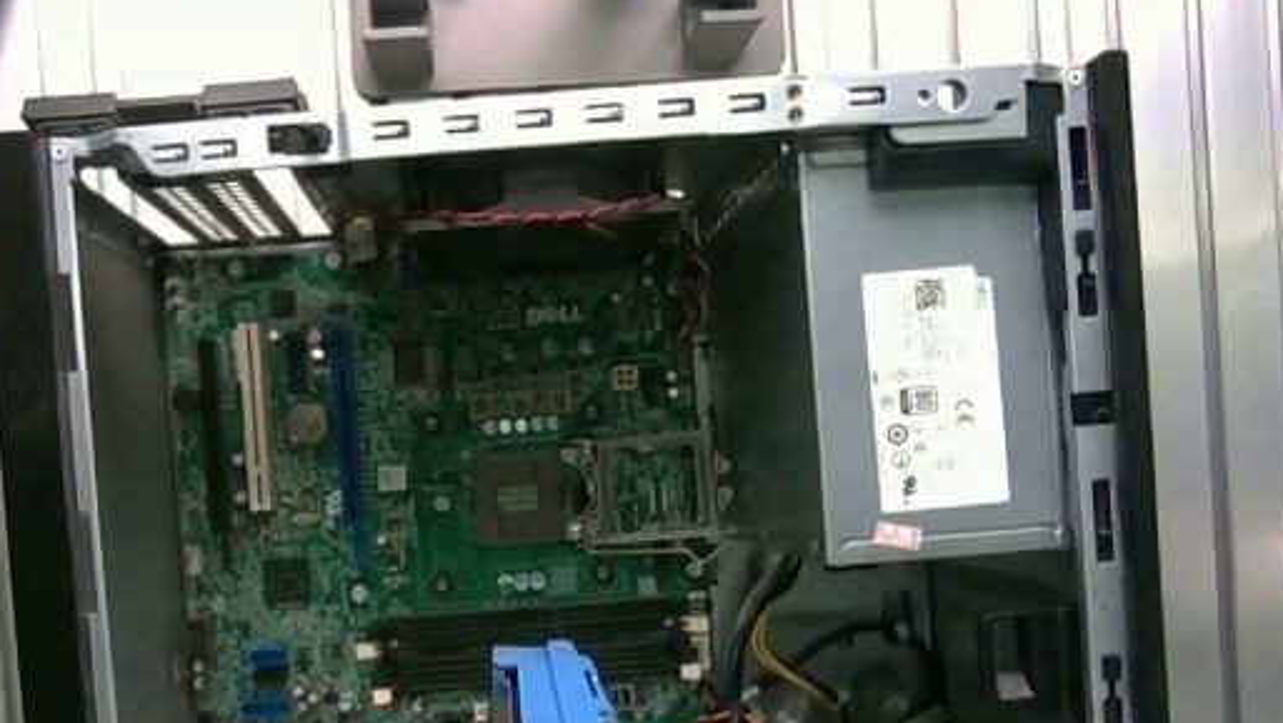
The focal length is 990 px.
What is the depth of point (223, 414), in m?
0.456
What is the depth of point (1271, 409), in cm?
48.2
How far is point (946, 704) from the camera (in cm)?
45.6
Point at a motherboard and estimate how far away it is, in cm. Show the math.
Location: (443, 439)
Endpoints: (180, 517), (721, 478)
Size in the image = √((721 - 180)² + (517 - 478)²) = 542 px
True size ≈ 24.7 cm
Depth = focal length · true size / size in the image = 990 · 24.7 / 542 = 45.1 cm
